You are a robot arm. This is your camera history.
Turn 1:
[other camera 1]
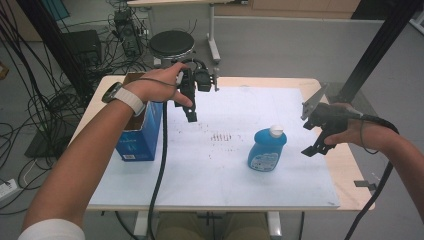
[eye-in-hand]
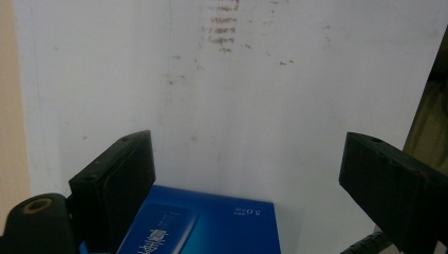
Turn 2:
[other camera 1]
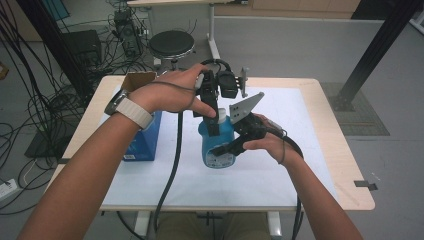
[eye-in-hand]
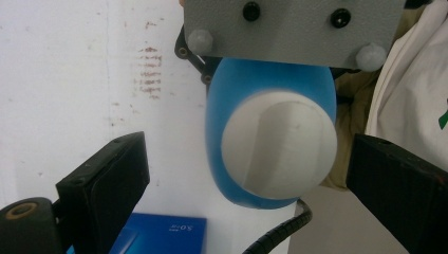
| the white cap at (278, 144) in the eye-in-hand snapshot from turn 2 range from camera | 70 mm |
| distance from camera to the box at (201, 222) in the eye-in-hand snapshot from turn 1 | 265 mm |
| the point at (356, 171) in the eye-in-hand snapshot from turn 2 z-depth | 89 mm |
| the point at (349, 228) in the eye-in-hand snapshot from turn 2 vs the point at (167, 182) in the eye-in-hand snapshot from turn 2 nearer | the point at (167, 182) in the eye-in-hand snapshot from turn 2 |
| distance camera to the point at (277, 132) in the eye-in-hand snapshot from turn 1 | 287 mm |
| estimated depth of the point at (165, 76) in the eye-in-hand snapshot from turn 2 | 328 mm |
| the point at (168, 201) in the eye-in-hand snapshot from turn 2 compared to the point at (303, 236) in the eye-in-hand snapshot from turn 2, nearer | the point at (168, 201) in the eye-in-hand snapshot from turn 2 |
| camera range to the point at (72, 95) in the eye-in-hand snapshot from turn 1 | 305 mm |
